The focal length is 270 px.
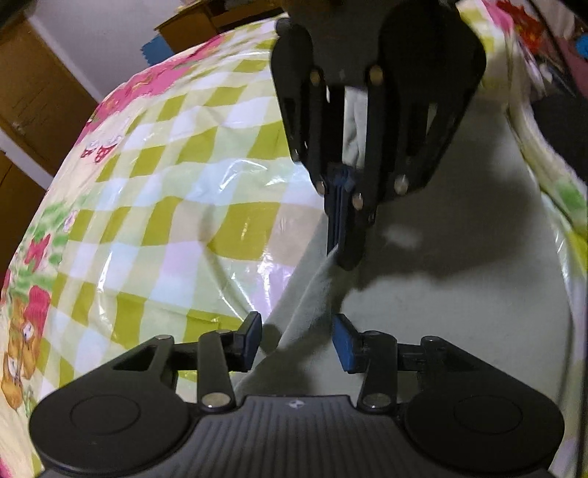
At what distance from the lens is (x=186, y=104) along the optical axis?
369 millimetres

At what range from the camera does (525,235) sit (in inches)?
5.58

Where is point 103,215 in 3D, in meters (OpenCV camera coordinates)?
(-0.284, -0.057, 0.332)

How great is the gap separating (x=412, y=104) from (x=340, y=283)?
117mm

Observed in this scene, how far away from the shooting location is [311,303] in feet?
0.572

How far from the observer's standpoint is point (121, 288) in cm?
24.8

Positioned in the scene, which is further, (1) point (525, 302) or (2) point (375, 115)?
(1) point (525, 302)

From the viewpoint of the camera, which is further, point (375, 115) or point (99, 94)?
point (99, 94)

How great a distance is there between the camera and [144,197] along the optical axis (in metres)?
0.309

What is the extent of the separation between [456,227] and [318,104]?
0.400 feet

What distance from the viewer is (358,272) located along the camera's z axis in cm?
18.0

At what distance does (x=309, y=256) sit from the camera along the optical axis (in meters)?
0.195

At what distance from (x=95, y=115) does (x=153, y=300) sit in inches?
47.76

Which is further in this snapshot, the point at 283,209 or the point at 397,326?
the point at 283,209

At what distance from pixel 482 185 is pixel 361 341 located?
0.521 ft

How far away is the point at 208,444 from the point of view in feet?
0.135

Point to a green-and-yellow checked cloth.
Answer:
(183, 220)

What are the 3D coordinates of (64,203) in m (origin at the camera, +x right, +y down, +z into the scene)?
(-0.536, -0.118, 0.459)
